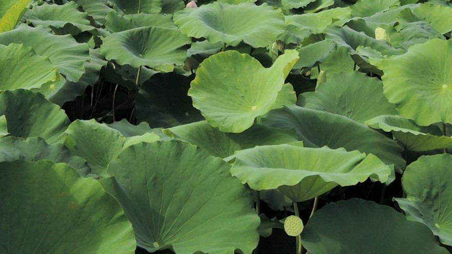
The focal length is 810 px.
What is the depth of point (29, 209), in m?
2.081
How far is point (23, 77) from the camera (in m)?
2.976
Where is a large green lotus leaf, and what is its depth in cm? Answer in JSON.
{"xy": [305, 169], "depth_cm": 235.8}
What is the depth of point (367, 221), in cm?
228.4
